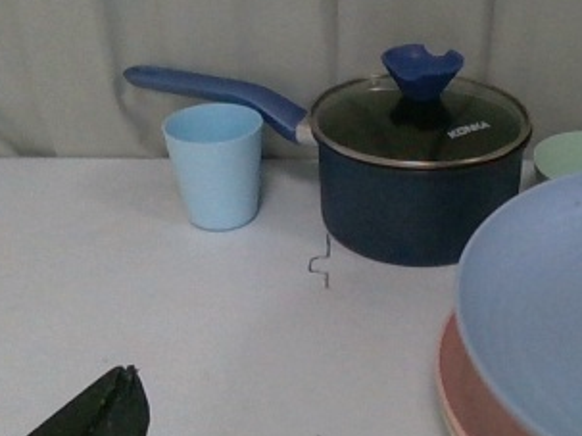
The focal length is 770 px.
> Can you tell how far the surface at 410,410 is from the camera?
0.442 metres.
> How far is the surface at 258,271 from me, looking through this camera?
0.575 metres.
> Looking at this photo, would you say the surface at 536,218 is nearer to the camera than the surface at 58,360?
Yes.
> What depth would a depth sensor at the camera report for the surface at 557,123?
0.666 metres.
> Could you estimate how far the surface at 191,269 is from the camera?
0.582 metres.
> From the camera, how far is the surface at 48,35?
0.653 metres.
